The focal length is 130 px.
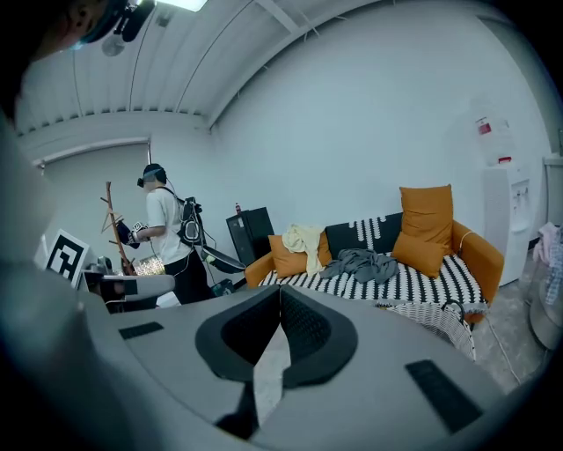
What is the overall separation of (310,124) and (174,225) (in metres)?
1.462

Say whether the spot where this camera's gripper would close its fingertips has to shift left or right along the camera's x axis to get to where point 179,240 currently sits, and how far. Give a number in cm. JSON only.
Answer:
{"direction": "left", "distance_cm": 81.6}

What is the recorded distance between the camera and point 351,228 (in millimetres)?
1042

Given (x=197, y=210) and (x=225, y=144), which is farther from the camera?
(x=225, y=144)

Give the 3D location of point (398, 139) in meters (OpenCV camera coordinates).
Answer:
(0.836, -0.595, 0.705)

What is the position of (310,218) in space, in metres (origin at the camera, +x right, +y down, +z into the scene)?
(0.267, -0.032, 1.324)

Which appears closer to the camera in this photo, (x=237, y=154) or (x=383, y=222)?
(x=383, y=222)

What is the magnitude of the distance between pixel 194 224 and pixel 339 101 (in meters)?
1.596

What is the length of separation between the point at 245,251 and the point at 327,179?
1.152 metres

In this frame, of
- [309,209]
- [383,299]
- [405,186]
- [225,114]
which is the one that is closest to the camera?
[383,299]

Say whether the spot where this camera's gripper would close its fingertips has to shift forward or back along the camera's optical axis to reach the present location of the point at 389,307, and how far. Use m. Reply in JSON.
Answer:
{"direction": "forward", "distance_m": 0.346}

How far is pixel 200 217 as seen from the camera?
1079 mm

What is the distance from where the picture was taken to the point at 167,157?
1.363 metres

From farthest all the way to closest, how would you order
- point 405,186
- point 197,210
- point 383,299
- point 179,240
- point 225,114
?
point 225,114 → point 197,210 → point 179,240 → point 405,186 → point 383,299

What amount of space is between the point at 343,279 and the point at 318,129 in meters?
1.224

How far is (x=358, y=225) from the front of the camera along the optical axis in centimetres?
100.7

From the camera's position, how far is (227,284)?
1.469 metres

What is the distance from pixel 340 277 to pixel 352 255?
0.205 meters

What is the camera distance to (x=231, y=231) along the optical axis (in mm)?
1569

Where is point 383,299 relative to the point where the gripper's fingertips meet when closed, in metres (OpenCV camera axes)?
(0.485, 0.329, 0.399)

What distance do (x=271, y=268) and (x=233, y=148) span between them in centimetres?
171.8

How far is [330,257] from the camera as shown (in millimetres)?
1067

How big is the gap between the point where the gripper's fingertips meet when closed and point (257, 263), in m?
1.138

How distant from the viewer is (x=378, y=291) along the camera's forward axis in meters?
0.567

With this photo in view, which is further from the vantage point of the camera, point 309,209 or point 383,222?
point 309,209

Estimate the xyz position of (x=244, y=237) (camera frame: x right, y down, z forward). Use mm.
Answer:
(-445, 180, 1438)

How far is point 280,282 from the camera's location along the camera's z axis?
993mm
